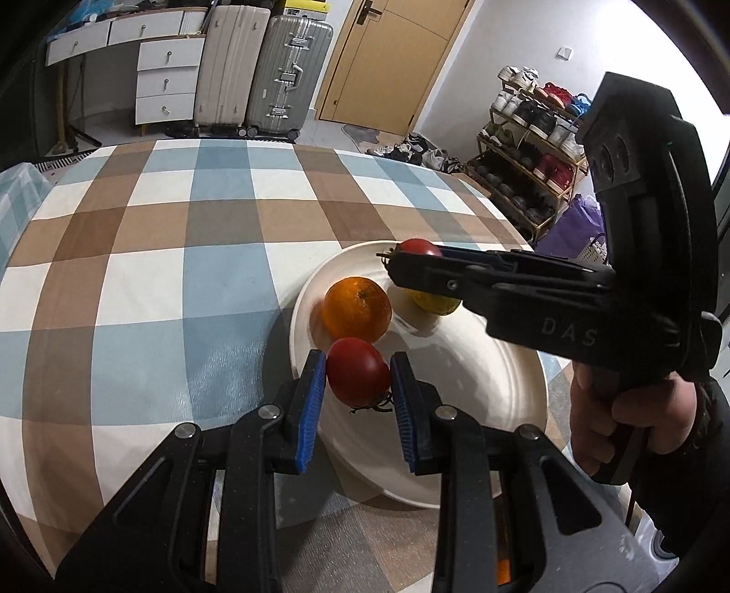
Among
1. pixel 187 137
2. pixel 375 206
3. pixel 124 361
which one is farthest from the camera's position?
pixel 187 137

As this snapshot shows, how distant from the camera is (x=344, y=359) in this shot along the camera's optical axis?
119mm

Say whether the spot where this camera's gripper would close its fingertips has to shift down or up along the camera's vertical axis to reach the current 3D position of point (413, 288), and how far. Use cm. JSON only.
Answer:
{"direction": "up", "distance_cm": 3.3}

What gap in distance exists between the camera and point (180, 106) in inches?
39.87

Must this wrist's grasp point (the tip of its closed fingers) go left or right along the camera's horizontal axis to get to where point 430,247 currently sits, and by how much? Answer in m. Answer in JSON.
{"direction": "right", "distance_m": 0.042}

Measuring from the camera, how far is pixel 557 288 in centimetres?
9.1

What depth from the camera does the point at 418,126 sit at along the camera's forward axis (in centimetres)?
219.6

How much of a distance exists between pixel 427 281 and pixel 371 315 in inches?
1.51

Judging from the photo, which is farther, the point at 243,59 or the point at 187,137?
the point at 187,137

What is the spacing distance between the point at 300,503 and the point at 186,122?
1.68m

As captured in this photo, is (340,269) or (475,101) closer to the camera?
(340,269)

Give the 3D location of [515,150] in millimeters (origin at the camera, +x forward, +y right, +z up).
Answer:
(1265, 886, 758)

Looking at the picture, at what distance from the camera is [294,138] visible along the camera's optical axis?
4.747ft

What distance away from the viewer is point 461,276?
122 millimetres

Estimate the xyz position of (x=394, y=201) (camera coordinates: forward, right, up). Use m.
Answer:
(0.335, 0.045, 0.104)

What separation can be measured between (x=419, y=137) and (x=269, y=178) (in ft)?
7.22

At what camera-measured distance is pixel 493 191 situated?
1.42 metres

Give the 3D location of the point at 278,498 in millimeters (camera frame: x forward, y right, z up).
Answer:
(104, -39, -104)

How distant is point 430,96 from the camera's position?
197.6cm

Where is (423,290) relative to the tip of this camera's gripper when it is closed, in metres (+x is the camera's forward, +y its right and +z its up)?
(0.010, 0.034, 0.032)

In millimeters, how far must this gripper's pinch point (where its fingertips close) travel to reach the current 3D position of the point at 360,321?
28

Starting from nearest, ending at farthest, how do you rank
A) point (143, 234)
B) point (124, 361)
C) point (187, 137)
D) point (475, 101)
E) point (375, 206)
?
1. point (124, 361)
2. point (143, 234)
3. point (375, 206)
4. point (187, 137)
5. point (475, 101)

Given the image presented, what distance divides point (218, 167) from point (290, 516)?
31.9 centimetres

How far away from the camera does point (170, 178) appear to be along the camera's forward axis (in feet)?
0.75

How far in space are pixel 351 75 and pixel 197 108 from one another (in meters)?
1.16

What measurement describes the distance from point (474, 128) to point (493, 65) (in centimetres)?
57.3
